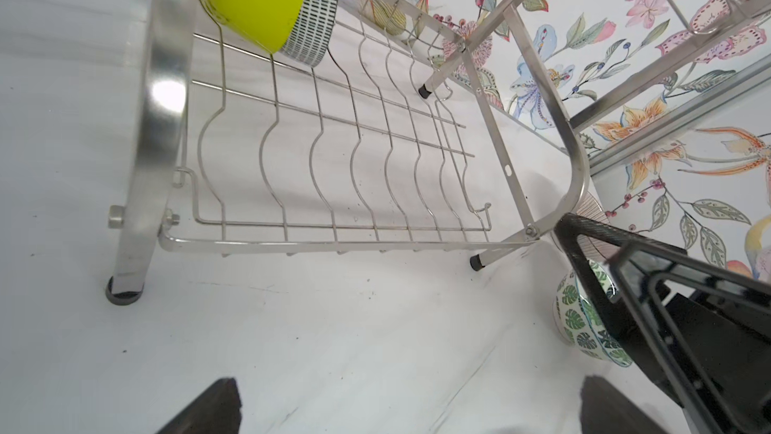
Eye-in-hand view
The lateral shift required before the jaws line up with the dish rack located at (348, 157) is 6 cm to the left.
To be level with the dish rack located at (348, 157), the gripper must still advance 26 cm.
